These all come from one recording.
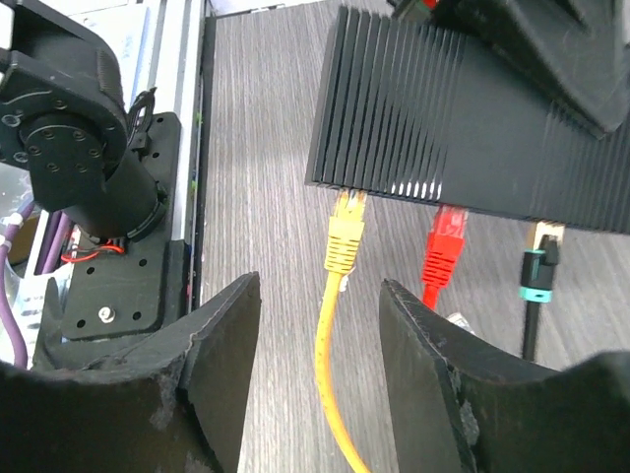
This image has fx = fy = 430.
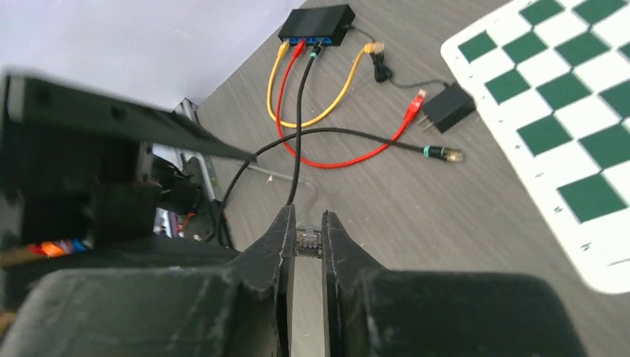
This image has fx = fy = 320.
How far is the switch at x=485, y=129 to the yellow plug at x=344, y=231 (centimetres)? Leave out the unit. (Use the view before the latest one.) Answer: 6.7
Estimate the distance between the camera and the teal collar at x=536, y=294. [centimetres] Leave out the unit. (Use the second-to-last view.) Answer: 18.1
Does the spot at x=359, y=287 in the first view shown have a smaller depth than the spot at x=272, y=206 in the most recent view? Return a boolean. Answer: true
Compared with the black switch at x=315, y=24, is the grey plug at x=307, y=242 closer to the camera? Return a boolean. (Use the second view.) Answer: true
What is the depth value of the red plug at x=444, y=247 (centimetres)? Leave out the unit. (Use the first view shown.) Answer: 17.6
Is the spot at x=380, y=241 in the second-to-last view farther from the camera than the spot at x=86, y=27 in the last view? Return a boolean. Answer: false
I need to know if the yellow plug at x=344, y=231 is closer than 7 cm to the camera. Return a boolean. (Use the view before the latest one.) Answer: false
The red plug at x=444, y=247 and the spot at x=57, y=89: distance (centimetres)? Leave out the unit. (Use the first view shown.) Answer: 19.6
